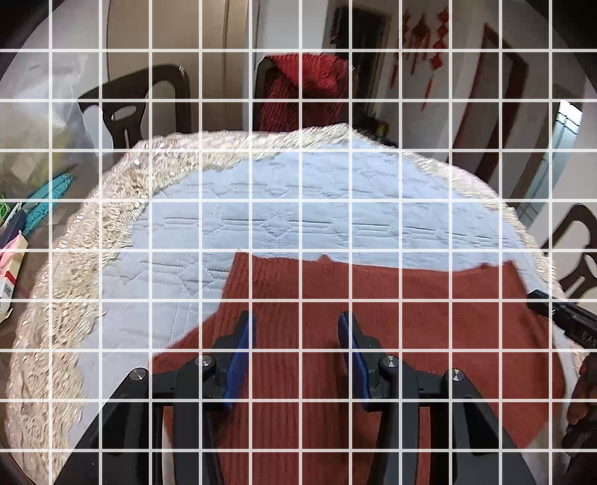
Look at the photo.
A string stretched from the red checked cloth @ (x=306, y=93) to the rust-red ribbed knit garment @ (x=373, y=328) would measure 82.6 cm.
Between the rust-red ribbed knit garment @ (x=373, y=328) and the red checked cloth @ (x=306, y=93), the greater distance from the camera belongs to the red checked cloth.
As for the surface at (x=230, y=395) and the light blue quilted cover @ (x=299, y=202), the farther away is the light blue quilted cover @ (x=299, y=202).
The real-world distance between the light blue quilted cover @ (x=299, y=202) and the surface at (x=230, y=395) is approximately 20.0 cm.
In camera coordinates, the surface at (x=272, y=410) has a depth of 9.4 cm.
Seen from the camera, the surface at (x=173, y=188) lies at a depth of 23.9 cm.
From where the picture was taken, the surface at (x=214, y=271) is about 17.0 cm away.
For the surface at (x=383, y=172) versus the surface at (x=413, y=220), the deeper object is the surface at (x=383, y=172).
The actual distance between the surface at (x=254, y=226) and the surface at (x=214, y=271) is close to 5.9 cm.
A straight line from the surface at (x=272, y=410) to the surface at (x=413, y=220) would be 23.6 cm long.
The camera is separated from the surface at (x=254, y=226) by 20.6 cm.
